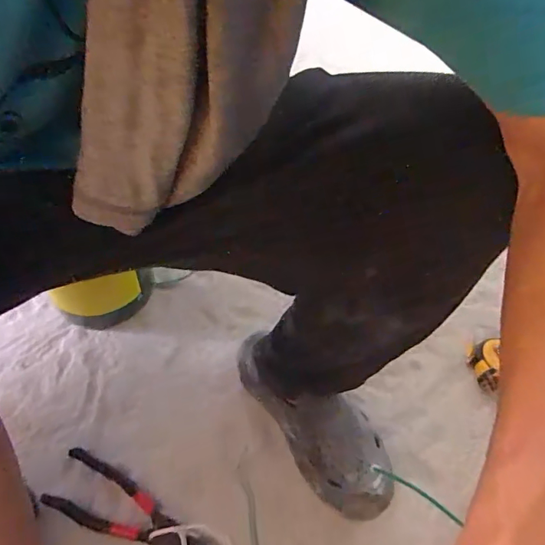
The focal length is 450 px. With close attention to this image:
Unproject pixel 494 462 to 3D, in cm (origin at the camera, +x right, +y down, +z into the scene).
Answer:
(10.9, 9.3, 22.9)

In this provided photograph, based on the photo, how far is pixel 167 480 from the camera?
0.60m

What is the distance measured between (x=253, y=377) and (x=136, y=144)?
457 millimetres

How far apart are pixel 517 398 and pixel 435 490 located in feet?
1.62

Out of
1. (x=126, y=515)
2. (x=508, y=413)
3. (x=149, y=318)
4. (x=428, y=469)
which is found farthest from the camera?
(x=149, y=318)

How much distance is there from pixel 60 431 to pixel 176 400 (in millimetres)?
158

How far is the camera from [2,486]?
27.6 cm

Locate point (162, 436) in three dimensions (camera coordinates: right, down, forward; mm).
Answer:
(-153, 226, 636)

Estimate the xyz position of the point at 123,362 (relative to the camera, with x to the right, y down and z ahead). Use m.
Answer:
(-0.232, 0.138, 0.697)

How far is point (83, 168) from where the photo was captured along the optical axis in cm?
25.7

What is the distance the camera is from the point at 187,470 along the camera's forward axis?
2.002ft

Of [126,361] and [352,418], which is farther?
[126,361]

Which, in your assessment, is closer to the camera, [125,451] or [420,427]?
[125,451]

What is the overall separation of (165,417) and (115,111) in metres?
0.52

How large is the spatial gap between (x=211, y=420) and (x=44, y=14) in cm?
56.3

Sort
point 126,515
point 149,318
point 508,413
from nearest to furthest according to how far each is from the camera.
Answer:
point 508,413, point 126,515, point 149,318

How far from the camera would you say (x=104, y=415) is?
2.124ft

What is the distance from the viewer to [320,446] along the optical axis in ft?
1.91

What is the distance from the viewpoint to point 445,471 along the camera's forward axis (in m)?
0.66

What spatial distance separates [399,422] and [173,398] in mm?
339

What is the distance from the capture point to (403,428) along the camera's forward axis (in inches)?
26.96

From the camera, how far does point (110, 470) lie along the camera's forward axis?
600 mm

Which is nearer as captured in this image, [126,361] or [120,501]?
[120,501]
